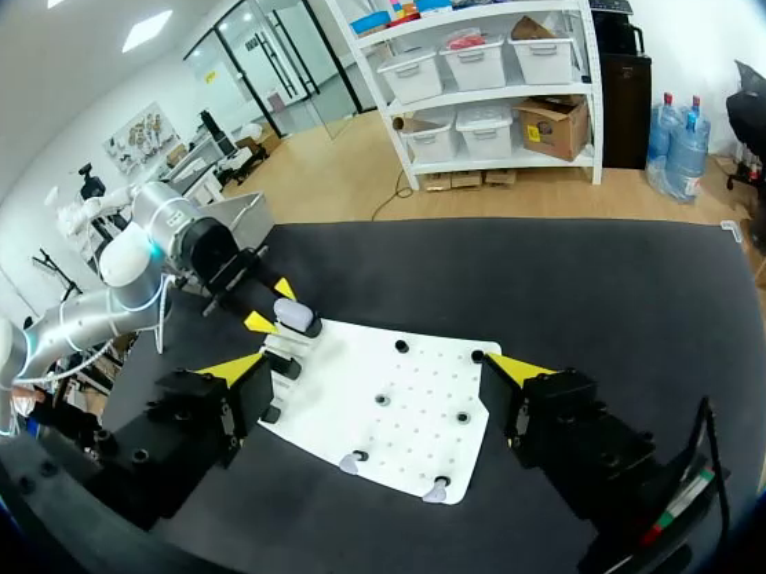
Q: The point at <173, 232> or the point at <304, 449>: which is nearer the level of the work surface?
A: The point at <304, 449>.
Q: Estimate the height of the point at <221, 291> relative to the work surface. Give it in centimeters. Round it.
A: About 9 cm.
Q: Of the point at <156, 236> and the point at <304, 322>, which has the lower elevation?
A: The point at <304, 322>.
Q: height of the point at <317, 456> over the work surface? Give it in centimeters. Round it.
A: About 0 cm.
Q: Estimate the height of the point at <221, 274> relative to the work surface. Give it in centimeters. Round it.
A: About 11 cm.
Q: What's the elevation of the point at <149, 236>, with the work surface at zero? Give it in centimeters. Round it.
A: About 20 cm.
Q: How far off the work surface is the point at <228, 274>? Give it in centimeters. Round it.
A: About 10 cm.
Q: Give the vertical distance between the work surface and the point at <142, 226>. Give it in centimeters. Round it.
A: About 21 cm.
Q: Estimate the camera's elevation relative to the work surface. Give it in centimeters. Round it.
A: About 27 cm.
